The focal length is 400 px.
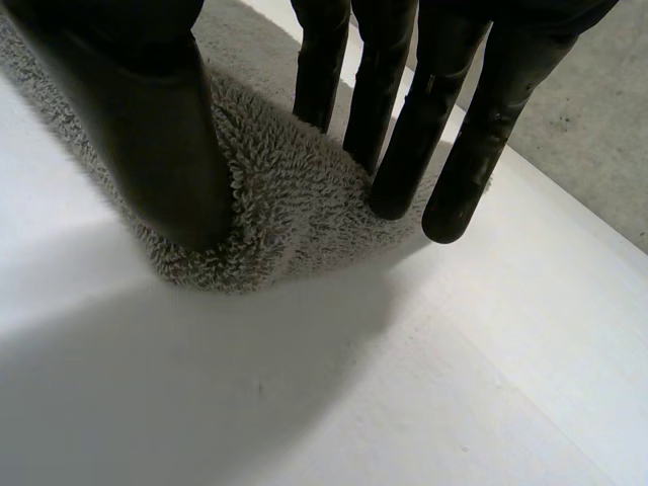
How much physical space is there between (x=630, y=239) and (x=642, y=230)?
0.062 ft

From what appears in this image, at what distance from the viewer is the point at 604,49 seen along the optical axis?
0.542 meters

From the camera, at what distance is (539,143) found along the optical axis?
613mm

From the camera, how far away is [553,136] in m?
0.601

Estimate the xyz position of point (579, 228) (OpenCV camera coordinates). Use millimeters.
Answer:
(309, -14, 472)

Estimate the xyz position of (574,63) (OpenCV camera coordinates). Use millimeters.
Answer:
(363, -252, 564)

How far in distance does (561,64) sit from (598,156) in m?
0.144

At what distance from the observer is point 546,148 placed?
0.609 metres

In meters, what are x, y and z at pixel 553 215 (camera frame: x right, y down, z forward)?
(0.263, -0.028, 0.447)

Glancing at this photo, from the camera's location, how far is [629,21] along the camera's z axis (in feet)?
1.711

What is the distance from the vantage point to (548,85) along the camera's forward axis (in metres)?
0.588

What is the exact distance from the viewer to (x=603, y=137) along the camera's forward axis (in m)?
0.565

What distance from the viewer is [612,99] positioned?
21.67 inches

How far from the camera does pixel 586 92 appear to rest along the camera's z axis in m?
0.565
